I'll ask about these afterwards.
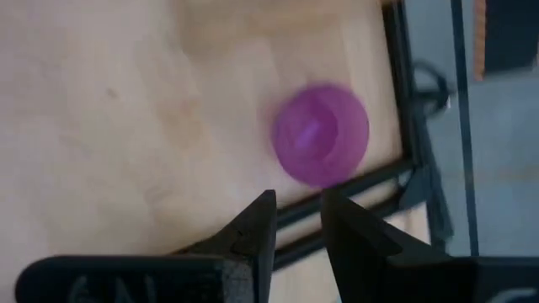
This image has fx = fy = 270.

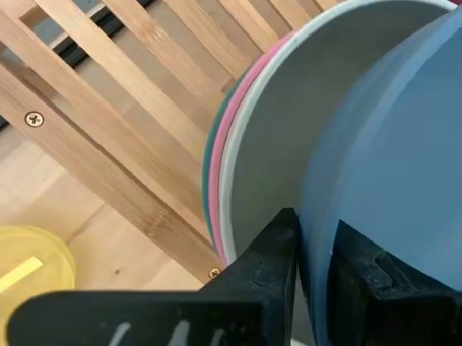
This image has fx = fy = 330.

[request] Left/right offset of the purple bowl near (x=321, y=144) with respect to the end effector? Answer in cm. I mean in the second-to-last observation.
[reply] right by 5.4
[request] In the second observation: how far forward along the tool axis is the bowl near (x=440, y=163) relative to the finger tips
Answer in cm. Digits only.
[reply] 3.3
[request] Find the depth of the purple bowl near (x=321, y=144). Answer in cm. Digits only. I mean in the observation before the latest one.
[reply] 35.3
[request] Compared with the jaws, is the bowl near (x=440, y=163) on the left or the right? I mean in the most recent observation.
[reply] right
